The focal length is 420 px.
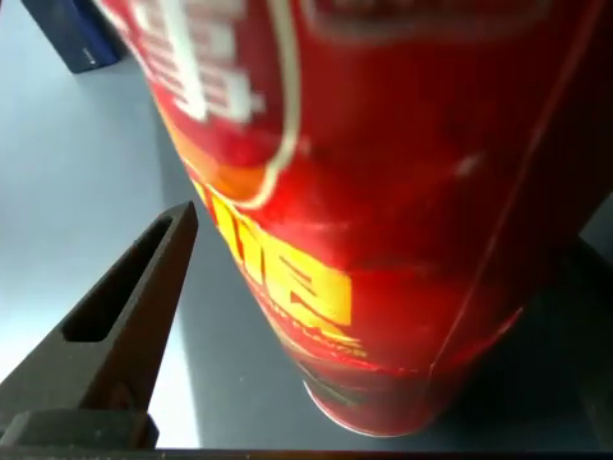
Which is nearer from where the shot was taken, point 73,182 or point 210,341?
point 210,341

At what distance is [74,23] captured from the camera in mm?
283

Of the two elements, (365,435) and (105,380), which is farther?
(365,435)

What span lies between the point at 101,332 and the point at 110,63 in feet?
0.94

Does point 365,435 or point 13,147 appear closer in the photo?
point 365,435

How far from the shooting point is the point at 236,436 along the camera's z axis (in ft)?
0.59

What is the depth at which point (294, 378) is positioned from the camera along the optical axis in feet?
0.62

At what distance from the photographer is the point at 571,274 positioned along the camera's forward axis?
9.1 centimetres

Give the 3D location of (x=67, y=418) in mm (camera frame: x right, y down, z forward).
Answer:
(-36, 28, 65)

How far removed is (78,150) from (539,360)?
0.990 feet

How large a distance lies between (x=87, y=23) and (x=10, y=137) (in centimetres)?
9.8

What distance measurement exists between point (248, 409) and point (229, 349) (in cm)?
2.9

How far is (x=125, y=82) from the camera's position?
12.91 inches

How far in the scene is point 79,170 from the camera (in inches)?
11.08

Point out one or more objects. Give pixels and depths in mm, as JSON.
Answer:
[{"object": "grey shelf", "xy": [64, 166], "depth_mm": 285}]

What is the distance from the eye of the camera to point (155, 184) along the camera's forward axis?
0.27 meters

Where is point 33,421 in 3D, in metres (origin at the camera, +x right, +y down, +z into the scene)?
(-0.040, 0.028, 0.065)

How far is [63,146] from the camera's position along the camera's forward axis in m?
0.30
